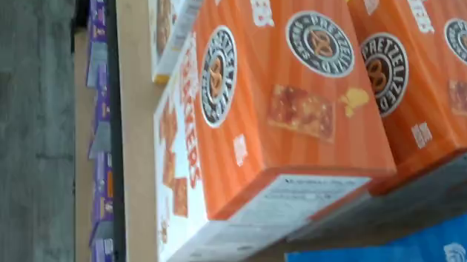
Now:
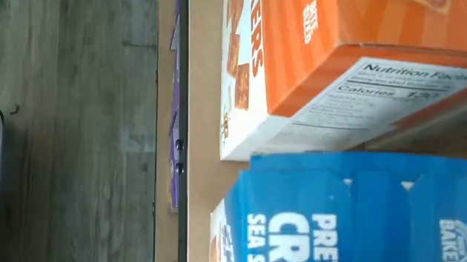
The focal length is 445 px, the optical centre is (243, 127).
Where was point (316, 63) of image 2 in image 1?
[248, 180]
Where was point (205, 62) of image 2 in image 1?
[140, 175]
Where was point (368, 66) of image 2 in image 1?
[285, 180]
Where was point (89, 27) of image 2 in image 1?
[1, 142]
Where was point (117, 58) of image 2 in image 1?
[31, 171]
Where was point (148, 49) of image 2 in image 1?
[64, 160]
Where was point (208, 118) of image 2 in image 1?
[146, 227]
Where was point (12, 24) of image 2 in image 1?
out of view
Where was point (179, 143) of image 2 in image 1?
[115, 254]
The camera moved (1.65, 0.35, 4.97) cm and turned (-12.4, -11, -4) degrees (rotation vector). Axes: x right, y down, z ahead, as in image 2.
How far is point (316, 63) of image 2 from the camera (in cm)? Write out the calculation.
Match in image 1: (248, 180)
Lens distortion: small
Corrected for the turn = (248, 180) rotated by (12.4, 11, 4) degrees = (334, 86)
Disparity in y = 86 - 63 = 23 px
Pixels from centre = 86 - 127 = -41 px
Depth = (focal length · move down - pixels from centre · move ahead) / disparity = (445 · 0.35 - (-41) · 4.97) / 23 = (155.75 - (-203.77)) / 23 = 359.52 / 23 = 15.6 cm
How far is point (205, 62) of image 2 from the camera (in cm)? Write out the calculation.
Match in image 1: (140, 175)
Lens distortion: small
Corrected for the turn = (140, 175) rotated by (12.4, 11, 4) degrees = (228, 74)
Disparity in x = 228 - 205 = 23 px
Pixels from centre = 228 - 243 = -15 px
Depth = (focal length · move right - pixels from centre · move ahead) / disparity = (445 · 1.65 - (-15) · 4.97) / 23 = (734.25 - (-74.55)) / 23 = 808.8 / 23 = 35.2 cm
